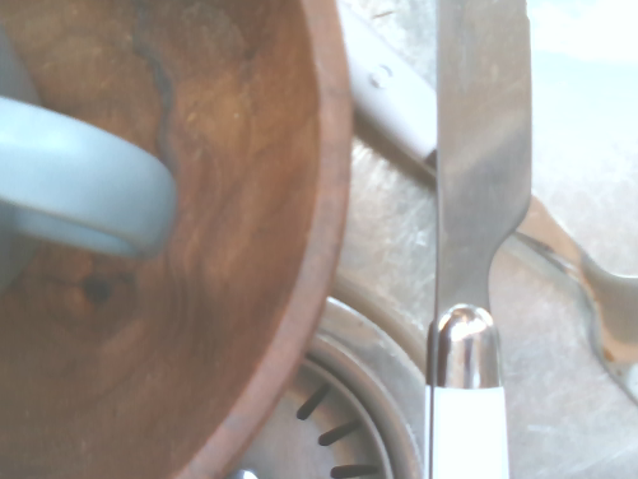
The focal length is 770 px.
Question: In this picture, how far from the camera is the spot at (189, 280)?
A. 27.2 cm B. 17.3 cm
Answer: B

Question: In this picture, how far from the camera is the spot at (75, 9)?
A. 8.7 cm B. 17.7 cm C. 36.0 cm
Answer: B

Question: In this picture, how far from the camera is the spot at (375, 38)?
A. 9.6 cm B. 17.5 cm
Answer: B

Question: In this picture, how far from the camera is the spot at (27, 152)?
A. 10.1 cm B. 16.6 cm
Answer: A

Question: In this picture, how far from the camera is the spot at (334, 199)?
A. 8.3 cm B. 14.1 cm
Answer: B

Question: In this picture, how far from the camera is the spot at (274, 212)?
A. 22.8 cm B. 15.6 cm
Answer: B

